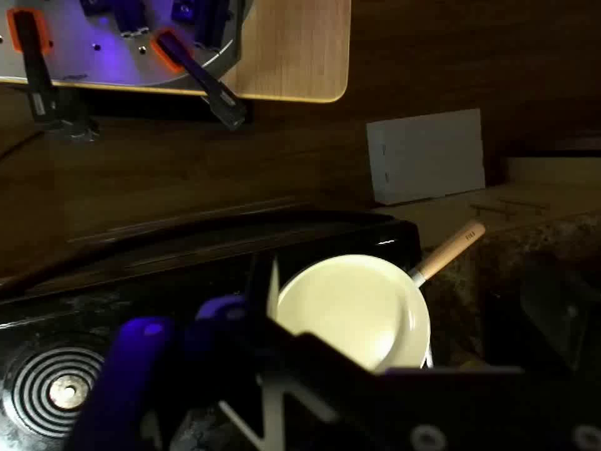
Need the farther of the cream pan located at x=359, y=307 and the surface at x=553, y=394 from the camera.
cream pan located at x=359, y=307
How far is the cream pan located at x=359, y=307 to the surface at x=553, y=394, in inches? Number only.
28.8
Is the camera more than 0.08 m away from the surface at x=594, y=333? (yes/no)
Yes.
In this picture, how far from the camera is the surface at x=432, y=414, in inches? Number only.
3.0
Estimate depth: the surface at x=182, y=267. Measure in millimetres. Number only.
759
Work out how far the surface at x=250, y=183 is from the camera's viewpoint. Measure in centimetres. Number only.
166.5
